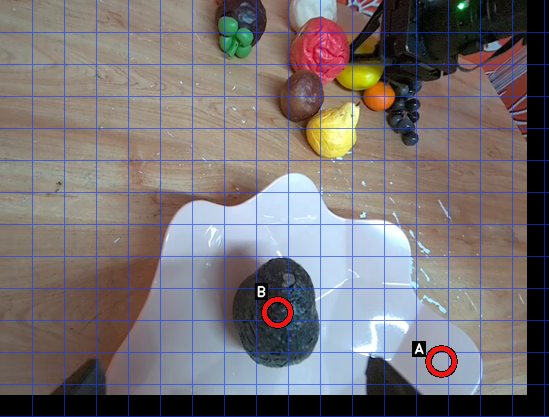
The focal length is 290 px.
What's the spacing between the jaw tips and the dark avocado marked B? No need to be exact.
8cm
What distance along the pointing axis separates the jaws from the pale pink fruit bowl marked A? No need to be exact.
8cm
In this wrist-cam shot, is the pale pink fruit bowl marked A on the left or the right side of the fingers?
right
